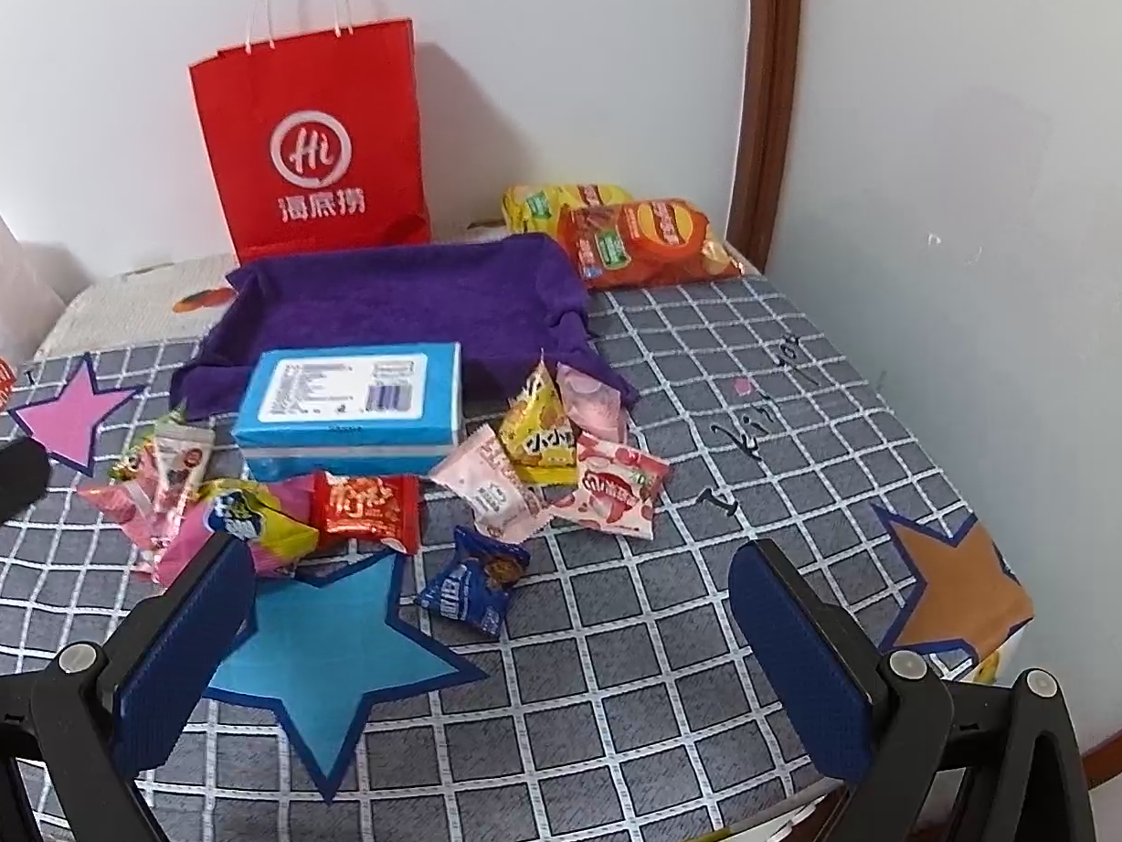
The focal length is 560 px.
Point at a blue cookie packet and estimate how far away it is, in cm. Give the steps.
Position in the image: (471, 588)
Opposite edges: (445, 566), (510, 594)
Size in pixels = sqrt((510 - 445)^2 + (594 - 566)^2) = 71 px
Actual size: about 4.1 cm
Depth = focal length * actual size / size in pixels = 560 * 4.1 / 71 = 32.3 cm
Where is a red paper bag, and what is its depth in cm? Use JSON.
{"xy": [309, 122], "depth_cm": 50.3}
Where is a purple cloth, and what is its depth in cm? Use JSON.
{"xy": [513, 299], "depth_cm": 55.7}
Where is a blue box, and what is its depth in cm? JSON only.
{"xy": [344, 410], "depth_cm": 36.4}
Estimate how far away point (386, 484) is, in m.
0.361
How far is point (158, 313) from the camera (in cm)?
58.3
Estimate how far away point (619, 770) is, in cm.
23.0
